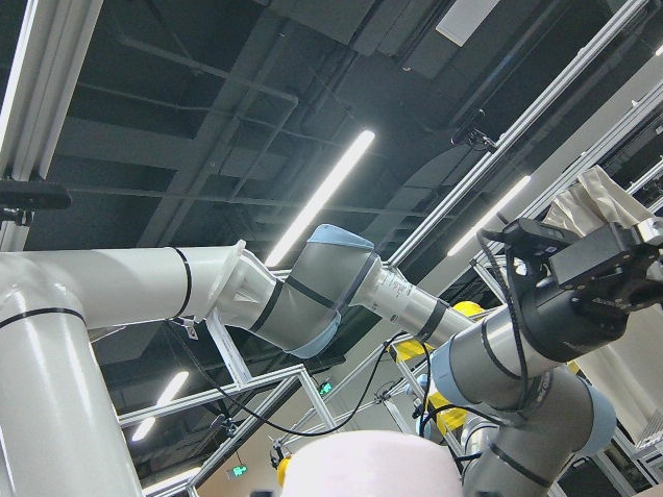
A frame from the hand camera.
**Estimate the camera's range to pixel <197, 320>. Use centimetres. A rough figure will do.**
85

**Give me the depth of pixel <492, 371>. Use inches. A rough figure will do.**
21

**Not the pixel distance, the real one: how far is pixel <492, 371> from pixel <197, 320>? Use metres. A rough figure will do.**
0.52

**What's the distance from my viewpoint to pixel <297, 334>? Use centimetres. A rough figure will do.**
89

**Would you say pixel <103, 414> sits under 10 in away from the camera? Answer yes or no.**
no

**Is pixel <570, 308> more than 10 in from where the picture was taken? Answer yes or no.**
yes

